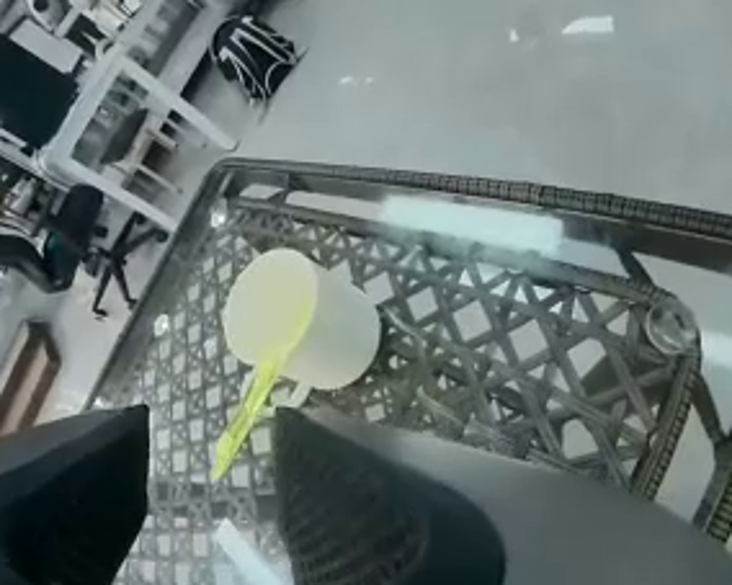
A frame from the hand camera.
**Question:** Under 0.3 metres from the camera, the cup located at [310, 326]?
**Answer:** yes

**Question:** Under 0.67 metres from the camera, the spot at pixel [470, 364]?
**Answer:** yes

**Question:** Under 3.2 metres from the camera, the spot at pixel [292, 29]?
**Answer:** yes

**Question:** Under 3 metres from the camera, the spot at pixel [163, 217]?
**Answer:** yes

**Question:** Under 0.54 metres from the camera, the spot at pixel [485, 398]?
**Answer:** yes

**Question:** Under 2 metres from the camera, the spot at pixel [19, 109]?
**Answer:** yes

